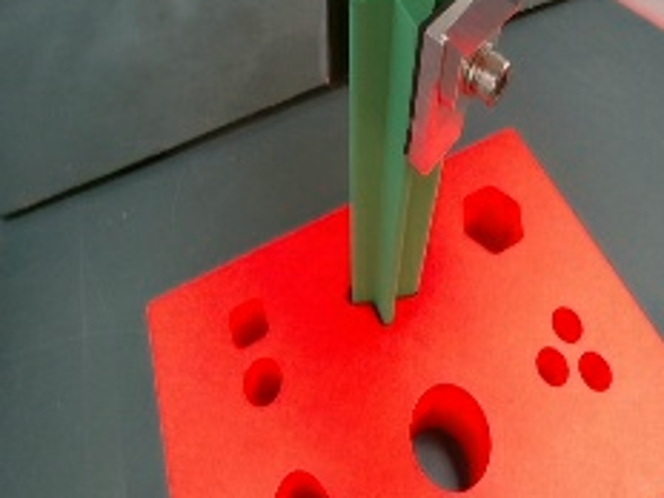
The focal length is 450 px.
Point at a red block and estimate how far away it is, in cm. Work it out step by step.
Location: (373, 407)
Opposite edges: (150, 340), (662, 340)
Size in pixels = 662 − 150 = 512 px
Physical size ≈ 25.2 cm
Depth = focal length × physical size ÷ size in pixels = 450 × 25.2 ÷ 512 = 22.1 cm
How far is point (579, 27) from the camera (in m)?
0.41
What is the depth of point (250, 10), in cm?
34.4
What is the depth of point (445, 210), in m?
0.26
